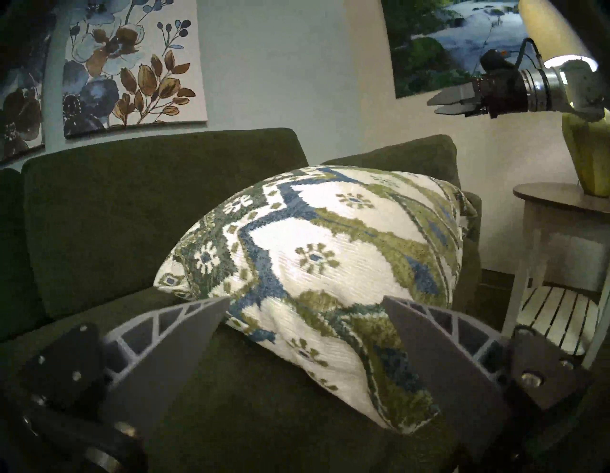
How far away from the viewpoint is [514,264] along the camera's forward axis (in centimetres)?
122.5

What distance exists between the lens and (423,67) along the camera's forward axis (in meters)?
1.293

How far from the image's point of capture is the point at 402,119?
5.006ft

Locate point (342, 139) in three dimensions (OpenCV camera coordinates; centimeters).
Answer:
(28.6, -72.9, 168.6)

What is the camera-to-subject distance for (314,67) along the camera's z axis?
1.410m

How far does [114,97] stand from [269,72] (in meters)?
0.821

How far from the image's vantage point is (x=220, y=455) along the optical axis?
181mm

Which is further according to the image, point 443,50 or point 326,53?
point 326,53

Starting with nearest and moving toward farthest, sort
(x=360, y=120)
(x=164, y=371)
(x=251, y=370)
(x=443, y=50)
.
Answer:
1. (x=164, y=371)
2. (x=251, y=370)
3. (x=443, y=50)
4. (x=360, y=120)

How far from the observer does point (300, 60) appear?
133.4 cm

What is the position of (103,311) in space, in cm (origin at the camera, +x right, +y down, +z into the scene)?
(-44.6, 16.4, 44.2)

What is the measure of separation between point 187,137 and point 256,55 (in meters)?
0.800

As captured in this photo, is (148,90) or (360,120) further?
(360,120)

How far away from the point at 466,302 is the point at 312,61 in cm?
160.7

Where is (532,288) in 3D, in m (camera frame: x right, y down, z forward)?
(1.114, 0.246, 0.936)

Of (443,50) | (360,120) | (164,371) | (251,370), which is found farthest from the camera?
(360,120)

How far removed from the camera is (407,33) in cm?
126.3

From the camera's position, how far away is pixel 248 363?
0.279 m

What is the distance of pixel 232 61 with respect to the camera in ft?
3.508

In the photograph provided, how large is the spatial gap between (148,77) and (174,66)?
0.426 feet

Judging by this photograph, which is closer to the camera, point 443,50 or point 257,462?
point 257,462

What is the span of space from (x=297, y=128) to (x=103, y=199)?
3.809 feet

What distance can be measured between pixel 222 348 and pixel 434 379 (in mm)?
293
